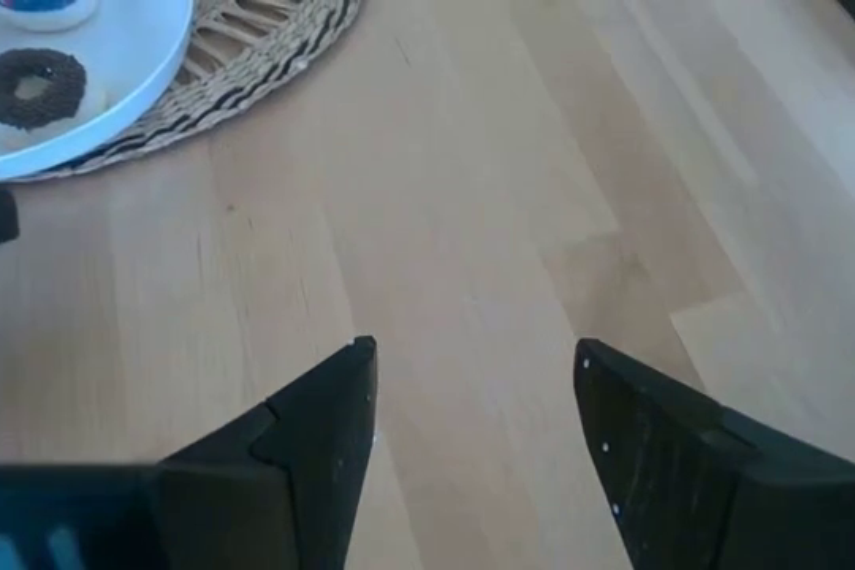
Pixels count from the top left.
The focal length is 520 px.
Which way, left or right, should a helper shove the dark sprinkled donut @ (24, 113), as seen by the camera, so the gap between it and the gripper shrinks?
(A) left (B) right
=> (B) right
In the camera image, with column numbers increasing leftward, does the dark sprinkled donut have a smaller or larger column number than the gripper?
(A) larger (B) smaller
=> (A) larger
